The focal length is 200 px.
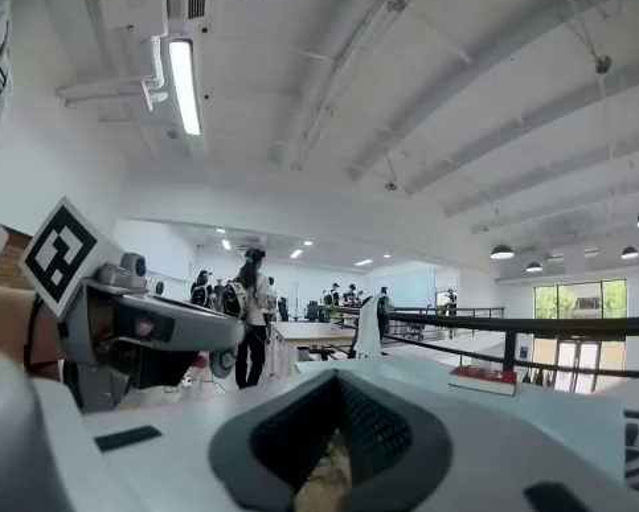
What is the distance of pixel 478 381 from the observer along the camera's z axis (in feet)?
1.731

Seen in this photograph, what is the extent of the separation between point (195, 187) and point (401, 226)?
4162mm

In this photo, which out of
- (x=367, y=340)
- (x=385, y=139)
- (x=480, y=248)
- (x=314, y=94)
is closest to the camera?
(x=367, y=340)

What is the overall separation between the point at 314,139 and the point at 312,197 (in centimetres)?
119.0

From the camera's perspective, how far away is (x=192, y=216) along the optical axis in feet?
10.020

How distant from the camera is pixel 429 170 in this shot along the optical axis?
3516mm

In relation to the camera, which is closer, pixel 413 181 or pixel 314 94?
pixel 314 94

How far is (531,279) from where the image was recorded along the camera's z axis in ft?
12.073

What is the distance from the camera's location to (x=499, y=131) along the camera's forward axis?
2199 millimetres

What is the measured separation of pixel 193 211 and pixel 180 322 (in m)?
3.625

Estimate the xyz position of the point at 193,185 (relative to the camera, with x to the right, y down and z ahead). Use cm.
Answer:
(-216.8, -122.2, 316.4)

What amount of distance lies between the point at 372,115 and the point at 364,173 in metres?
1.193

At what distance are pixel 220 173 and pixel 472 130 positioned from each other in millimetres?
4259

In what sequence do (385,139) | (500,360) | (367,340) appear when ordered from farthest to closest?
1. (385,139)
2. (367,340)
3. (500,360)

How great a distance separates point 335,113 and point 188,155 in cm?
268.2

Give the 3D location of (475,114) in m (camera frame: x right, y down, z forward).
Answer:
(2.170, -2.140, 2.092)

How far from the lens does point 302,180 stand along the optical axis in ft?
12.414

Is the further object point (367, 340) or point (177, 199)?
point (177, 199)

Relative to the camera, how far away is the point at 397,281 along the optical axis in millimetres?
5191

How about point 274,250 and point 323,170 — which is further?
point 274,250

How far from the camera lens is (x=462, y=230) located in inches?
188.41

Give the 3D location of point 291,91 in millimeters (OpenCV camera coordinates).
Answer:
(-393, -2054, 2174)

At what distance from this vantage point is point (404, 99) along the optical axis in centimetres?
217.2
